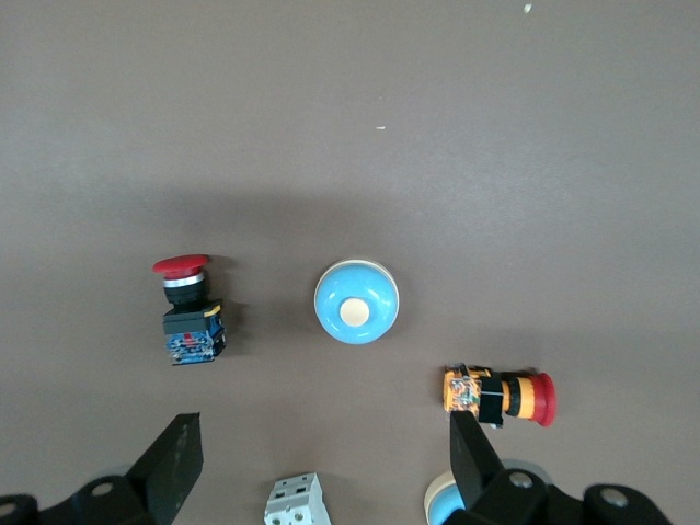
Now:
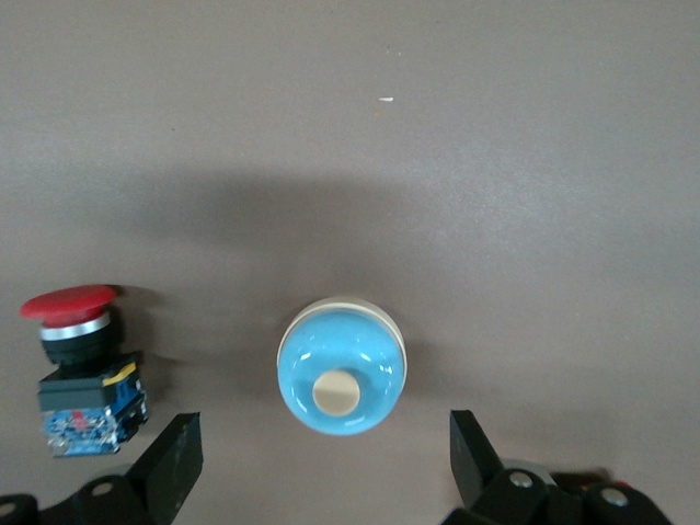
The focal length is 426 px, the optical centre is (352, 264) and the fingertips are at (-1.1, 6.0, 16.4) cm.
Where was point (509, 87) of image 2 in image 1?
[459, 116]
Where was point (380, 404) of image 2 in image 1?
[383, 321]
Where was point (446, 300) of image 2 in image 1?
[424, 257]
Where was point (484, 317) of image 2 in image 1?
[449, 268]
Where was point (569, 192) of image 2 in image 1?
[500, 184]
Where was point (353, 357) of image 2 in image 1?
[364, 291]
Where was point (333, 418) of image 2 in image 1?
[353, 328]
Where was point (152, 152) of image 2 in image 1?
[228, 166]
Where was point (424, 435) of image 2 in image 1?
[413, 349]
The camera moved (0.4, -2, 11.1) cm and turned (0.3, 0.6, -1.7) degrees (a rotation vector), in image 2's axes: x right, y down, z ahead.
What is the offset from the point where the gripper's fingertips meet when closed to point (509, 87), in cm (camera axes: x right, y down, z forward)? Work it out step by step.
In image 1: (459, 116)
Lens distortion: small
With the camera's turn undone = (459, 116) rotated by (-0.3, -0.6, 1.7) degrees = (458, 122)
Shift in x = 458 - 509 = -51 px
Pixels from centre = 458 - 352 = 106 px
Depth = (focal length * move right - pixels from centre * move ahead) / shift = (426 * 0.4 - 106 * 11.1) / (-51) = (170.4 - 1176.6) / (-51) = -1006.2 / (-51) = 19.7 cm
Right of the camera ≈ 7.4 cm
Down from the camera ≈ -8.4 cm
Offset = (right, down, depth) - fingertips = (7.4, -8.4, 19.7) - (-1.1, 6.0, 16.4) = (8.5, -14.4, 3.3) cm
If I closed now, would that point be between the fingertips? no
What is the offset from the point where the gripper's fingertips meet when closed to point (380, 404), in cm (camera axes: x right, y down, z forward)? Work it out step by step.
In image 1: (383, 321)
Lens distortion: small
With the camera's turn undone = (383, 321) rotated by (-0.3, -0.6, 1.7) degrees = (377, 324)
Shift in y = 324 - 404 = -80 px
Pixels from centre = 324 - 264 = 60 px
Depth = (focal length * move down - pixels from centre * move ahead) / shift = (426 * (-2) - 60 * 11.1) / (-80) = (-852 - 666) / (-80) = -1518 / (-80) = 19.0 cm
Right of the camera = (x - centre x) * depth / focal length = (380 - 352) * 19.0 / 426 = 1.2 cm
Down from the camera = (y - centre y) * depth / focal length = (404 - 264) * 19.0 / 426 = 6.2 cm
Offset = (right, down, depth) - fingertips = (1.2, 6.2, 19.0) - (-1.1, 6.0, 16.4) = (2.3, 0.2, 2.6) cm
If I closed now, would that point be between the fingertips? no
